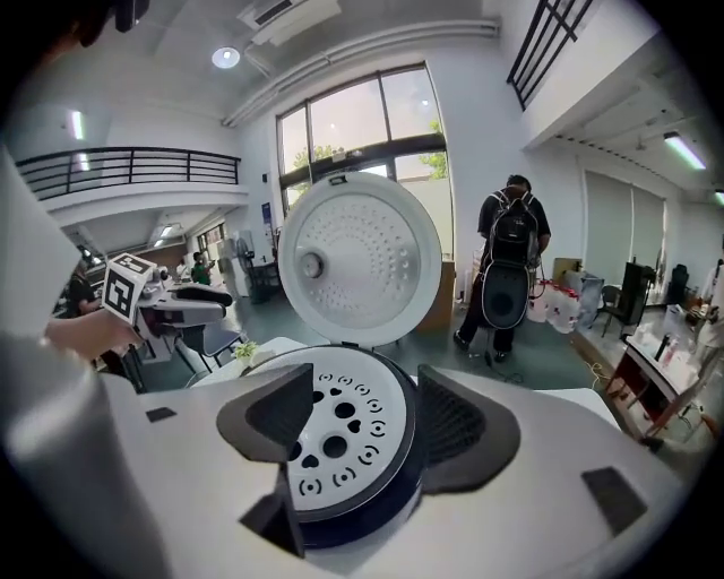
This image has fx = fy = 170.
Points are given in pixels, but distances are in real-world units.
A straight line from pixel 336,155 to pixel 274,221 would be 6.4 feet long.
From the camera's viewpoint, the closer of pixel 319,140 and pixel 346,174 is pixel 346,174.
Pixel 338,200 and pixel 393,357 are 5.2 feet apart.
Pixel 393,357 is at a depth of 5.1 feet.
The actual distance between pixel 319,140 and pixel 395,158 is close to 5.6 feet.
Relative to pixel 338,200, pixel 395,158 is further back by 7.6 feet.
